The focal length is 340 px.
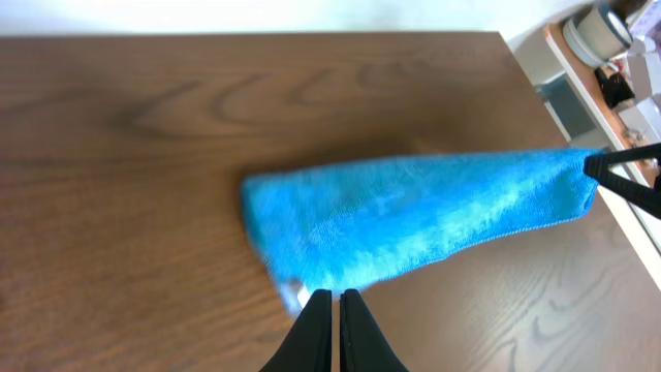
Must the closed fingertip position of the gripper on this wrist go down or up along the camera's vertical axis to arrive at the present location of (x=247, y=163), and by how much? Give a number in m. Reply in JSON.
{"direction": "up", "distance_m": 0.059}

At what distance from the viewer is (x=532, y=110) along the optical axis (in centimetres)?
77.9

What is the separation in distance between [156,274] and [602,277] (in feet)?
2.554

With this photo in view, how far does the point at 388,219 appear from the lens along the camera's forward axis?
318 mm

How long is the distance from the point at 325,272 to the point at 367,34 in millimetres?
429

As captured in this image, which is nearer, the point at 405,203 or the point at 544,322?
the point at 405,203

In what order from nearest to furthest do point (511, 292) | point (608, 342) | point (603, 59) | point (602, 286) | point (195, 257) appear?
point (195, 257), point (511, 292), point (608, 342), point (602, 286), point (603, 59)

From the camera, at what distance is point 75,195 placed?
0.924 feet

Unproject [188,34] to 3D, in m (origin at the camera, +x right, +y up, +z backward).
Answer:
(-0.173, 0.182, -0.399)

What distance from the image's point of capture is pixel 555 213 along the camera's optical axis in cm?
30.5

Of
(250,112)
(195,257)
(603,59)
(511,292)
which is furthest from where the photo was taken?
(603,59)

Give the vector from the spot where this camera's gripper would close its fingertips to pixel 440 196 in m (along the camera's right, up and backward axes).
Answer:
(0.101, 0.024, -0.217)

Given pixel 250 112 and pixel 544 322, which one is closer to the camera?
pixel 250 112

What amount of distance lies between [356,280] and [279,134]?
19.4 cm

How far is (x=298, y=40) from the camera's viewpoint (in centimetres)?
48.7

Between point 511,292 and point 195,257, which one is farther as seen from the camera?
point 511,292

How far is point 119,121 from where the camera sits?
322mm

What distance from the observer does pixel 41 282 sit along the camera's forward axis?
0.250 meters

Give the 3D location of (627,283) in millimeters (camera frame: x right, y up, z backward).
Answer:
(612, -202, -691)

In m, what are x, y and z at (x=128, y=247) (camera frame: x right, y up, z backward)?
(-0.176, -0.052, -0.286)

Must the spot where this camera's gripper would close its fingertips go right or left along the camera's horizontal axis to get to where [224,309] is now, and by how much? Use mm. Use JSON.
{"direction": "left", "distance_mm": 98}

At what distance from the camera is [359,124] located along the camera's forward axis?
18.92 inches

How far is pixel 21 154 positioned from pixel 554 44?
4.227ft

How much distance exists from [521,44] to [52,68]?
4.074 feet

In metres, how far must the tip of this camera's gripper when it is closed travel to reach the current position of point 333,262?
0.232

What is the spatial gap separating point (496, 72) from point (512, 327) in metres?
0.554

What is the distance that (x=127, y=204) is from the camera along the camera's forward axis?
0.298 m
